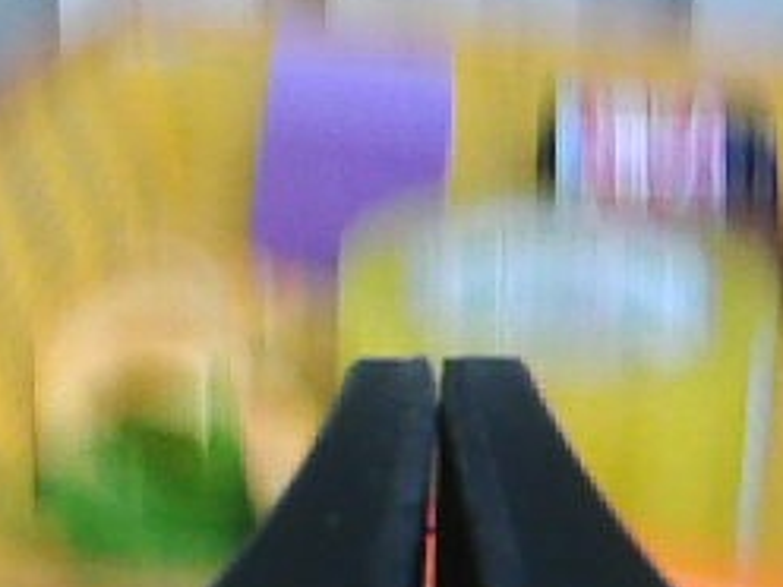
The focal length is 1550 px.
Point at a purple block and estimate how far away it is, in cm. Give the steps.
Position in the image: (358, 121)
Opposite edges: (262, 145), (446, 169)
Apparent span = sqrt((446 - 262)**2 + (169 - 145)**2) = 186 px
Physical span ~ 5.8 cm
Depth = focal length * physical span / apparent span = 1550 * 5.8 / 186 = 48.3 cm
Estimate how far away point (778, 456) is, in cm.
40.1
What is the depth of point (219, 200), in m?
0.54
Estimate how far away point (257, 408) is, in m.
0.35
